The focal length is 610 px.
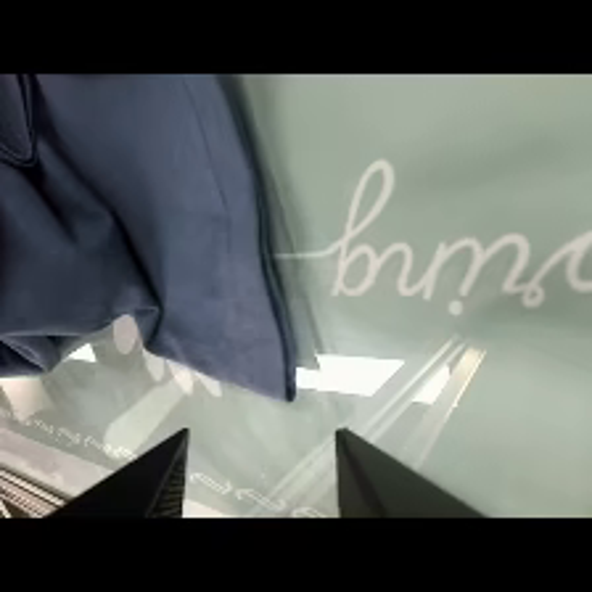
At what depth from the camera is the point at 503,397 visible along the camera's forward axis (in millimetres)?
172

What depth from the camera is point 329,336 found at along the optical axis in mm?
207

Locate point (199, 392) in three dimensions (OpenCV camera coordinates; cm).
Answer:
(-2.7, 3.0, 28.6)

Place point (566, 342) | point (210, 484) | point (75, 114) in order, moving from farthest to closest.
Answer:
point (210, 484), point (75, 114), point (566, 342)

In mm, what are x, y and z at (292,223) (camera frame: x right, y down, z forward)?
(11, -33, 191)

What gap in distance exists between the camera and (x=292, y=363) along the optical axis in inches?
8.86

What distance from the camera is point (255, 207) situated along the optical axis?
191 millimetres

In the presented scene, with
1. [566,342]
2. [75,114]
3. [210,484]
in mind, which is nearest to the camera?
[566,342]

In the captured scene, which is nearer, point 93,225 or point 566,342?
point 566,342

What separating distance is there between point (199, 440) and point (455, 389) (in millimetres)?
162

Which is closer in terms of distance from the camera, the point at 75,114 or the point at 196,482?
the point at 75,114

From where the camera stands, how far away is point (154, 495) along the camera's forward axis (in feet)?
0.485

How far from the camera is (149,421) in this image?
1.118 feet

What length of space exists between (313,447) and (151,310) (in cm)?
8.8

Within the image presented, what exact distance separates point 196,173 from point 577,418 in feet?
0.442

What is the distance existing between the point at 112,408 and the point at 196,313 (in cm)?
15.0

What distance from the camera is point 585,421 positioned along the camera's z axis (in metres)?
0.159

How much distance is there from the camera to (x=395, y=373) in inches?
7.69

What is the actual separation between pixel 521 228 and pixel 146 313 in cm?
16.0

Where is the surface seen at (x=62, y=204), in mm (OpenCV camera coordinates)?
(-75, -48, 235)

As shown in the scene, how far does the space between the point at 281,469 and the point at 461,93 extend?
18.3 centimetres

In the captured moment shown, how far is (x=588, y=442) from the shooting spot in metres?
0.161

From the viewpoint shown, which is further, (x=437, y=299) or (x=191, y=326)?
(x=191, y=326)
